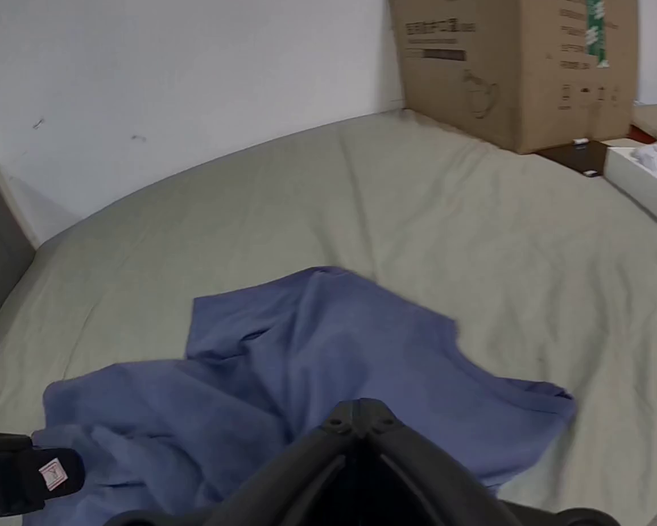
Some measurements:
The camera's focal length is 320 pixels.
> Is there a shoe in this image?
no
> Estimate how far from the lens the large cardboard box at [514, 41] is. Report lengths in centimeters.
49.0
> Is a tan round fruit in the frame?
no
